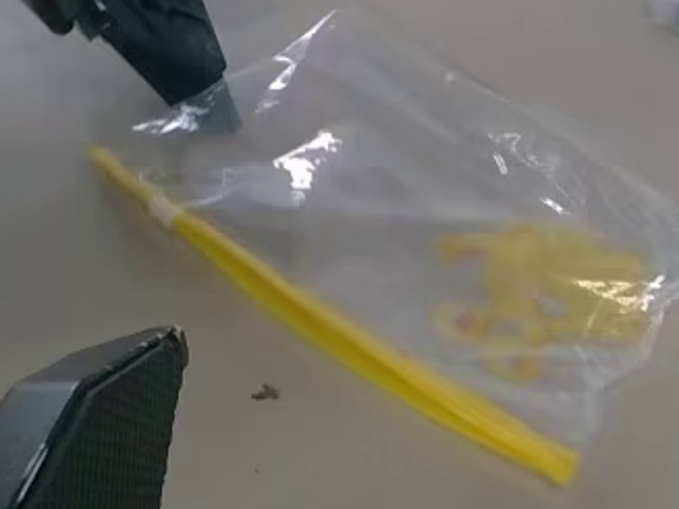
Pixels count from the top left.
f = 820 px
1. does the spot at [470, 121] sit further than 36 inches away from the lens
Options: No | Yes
No
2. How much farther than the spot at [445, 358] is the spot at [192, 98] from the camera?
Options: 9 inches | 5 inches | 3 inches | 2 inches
3 inches
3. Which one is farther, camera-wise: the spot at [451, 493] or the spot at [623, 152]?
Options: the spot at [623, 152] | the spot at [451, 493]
the spot at [623, 152]
